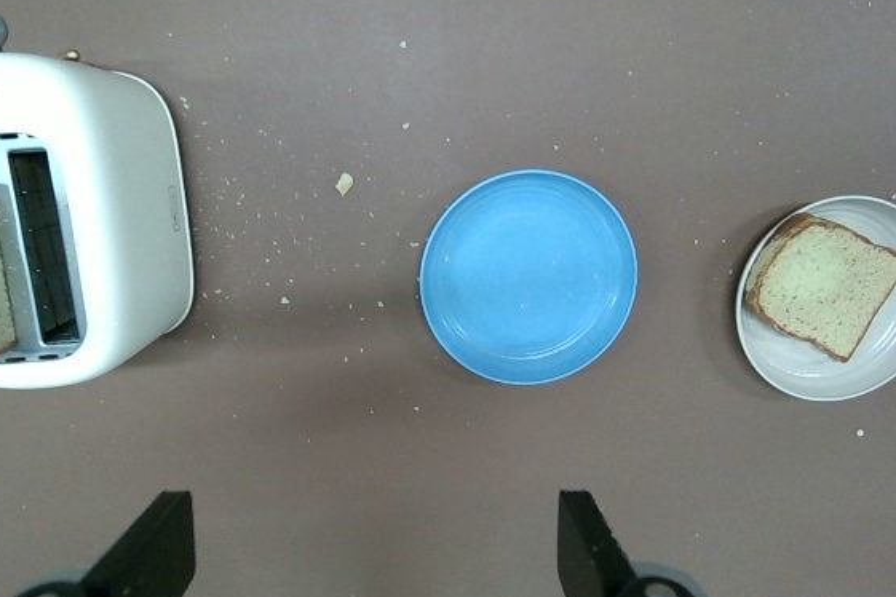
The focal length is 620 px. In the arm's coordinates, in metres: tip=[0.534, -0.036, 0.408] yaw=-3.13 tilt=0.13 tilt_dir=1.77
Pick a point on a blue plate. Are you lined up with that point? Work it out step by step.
Blue plate: at (527, 275)
Spot straight below the gripper: (395, 242)
Gap right in the image ≈ 0.123 m
Gap up in the image ≈ -0.034 m
Image right, in the arm's axes = (cos(yaw), sin(yaw)) = (cos(-3.13), sin(-3.13)) = (-1.000, -0.012)
Image up, in the arm's axes = (-sin(yaw), cos(yaw)) = (0.012, -1.000)
Move = gap right × image right + gap up × image up = 0.123 × (-1.000, -0.012) + (-0.034) × (0.012, -1.000) = (-0.123, 0.033) m
Target = tip + move = (0.534, -0.036) + (-0.123, 0.033) = (0.411, -0.003) m
Distance to move = √((-0.123)² + 0.033²) = 0.127 m
Lined up (within 0.02 m)? 0.127 ≥ 0.02, so no
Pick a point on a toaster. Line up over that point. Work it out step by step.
Toaster: at (72, 139)
Spot straight below the gripper: (395, 242)
Gap right in the image ≈ -0.203 m
Gap up in the image ≈ 0.098 m
Image right, in the arm's axes = (cos(yaw), sin(yaw)) = (cos(-3.13), sin(-3.13)) = (-1.000, -0.012)
Image up, in the arm's axes = (-sin(yaw), cos(yaw)) = (0.012, -1.000)
Move = gap right × image right + gap up × image up = -0.203 × (-1.000, -0.012) + 0.098 × (0.012, -1.000) = (0.204, -0.096) m
Target = tip + move = (0.534, -0.036) + (0.204, -0.096) = (0.738, -0.132) m
Distance to move = √(0.204² + (-0.096)²) = 0.225 m
Lined up before the move (within 0.02 m)? 0.225 ≥ 0.02, so no
